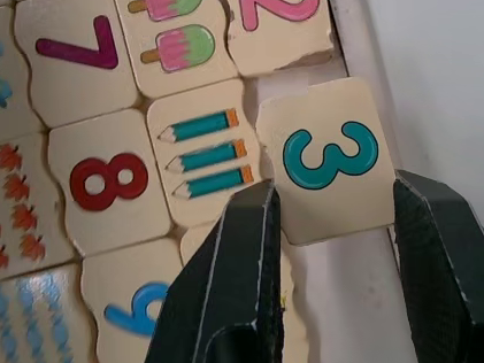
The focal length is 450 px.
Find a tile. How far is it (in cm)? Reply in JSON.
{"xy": [68, 31], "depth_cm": 12.3}
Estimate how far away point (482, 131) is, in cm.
12.8
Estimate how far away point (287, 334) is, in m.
0.125
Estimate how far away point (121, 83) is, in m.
0.123
